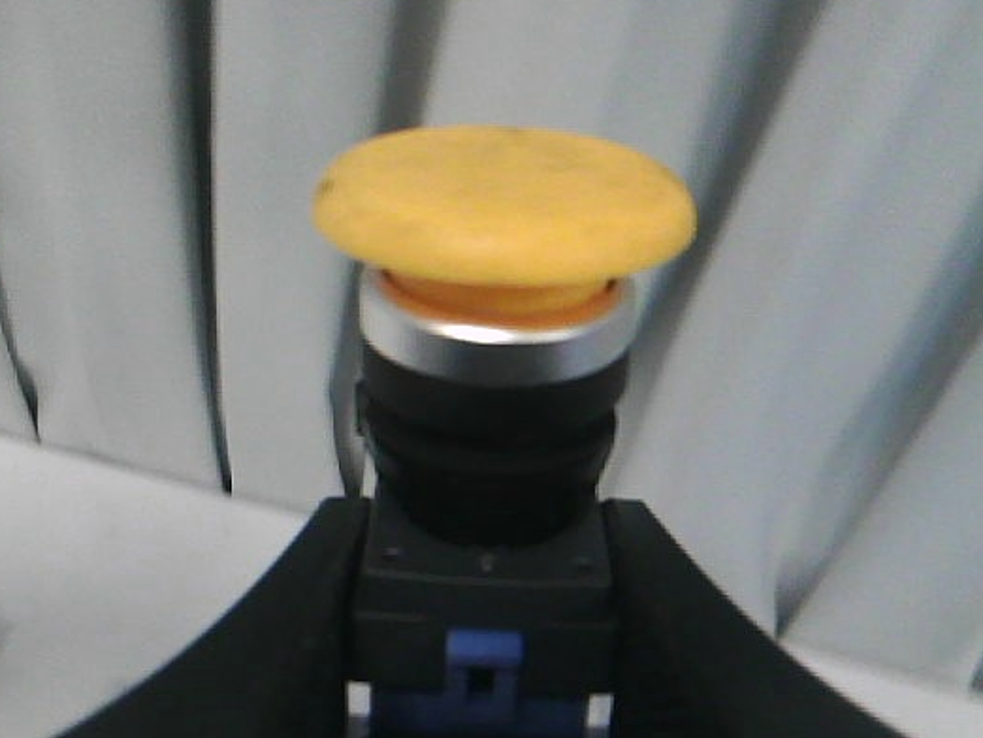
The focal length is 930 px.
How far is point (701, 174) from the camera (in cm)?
37.1
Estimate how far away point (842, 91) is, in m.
0.324
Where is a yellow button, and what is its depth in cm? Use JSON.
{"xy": [531, 213], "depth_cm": 8.4}
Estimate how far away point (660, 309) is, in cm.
41.8
